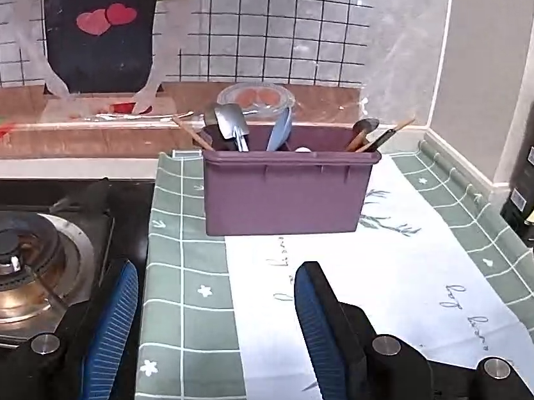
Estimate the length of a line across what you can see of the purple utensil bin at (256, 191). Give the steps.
Actual span ~ 18.4 cm
Opposite edges: (203, 181), (369, 177)
Span in pixels = sqrt((369 - 203)**2 + (181 - 177)**2) = 166 px
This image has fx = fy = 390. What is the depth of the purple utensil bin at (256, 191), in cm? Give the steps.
Distance from the camera = focal length * actual span / span in pixels = 390 * 18.4 / 166 = 43.2 cm
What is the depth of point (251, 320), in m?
0.336
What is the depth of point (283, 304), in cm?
35.3
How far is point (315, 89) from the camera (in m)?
0.584
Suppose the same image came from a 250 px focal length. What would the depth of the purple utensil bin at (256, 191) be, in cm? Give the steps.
Distance from the camera = focal length * actual span / span in pixels = 250 * 18.4 / 166 = 27.7 cm
